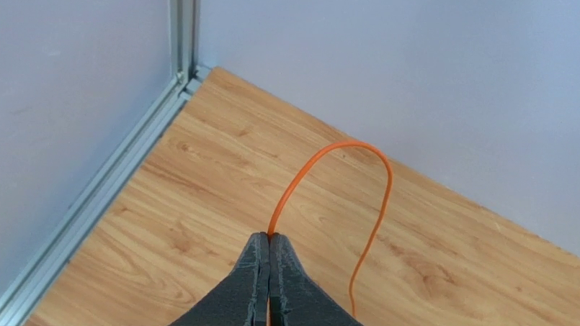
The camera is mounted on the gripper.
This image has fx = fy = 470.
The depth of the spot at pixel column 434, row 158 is 27.0 in.
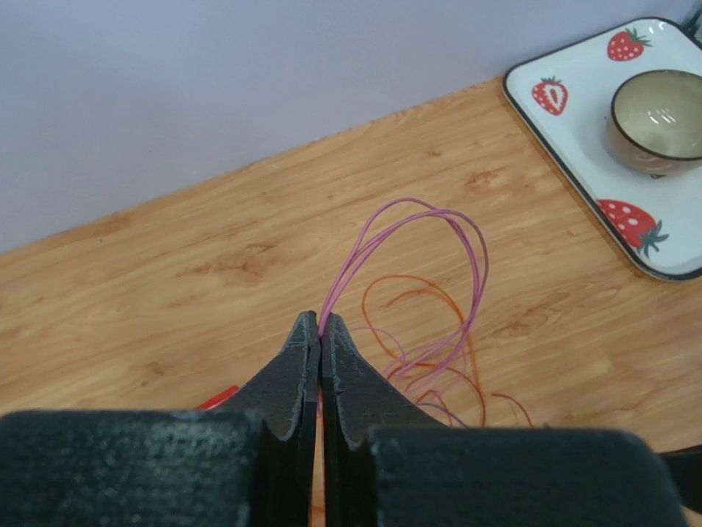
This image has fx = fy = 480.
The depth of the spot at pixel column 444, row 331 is 20.9 in.
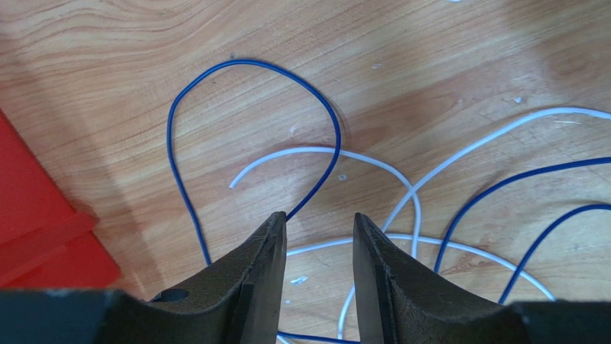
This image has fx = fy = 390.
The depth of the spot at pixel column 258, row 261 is 3.8 in.
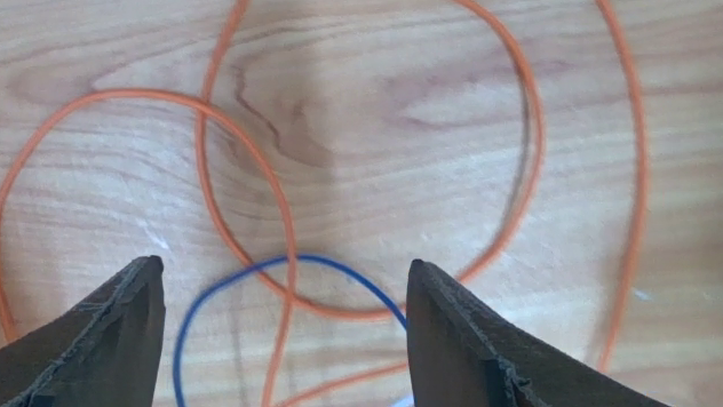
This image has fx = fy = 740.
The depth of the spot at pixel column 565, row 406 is 3.2 in.
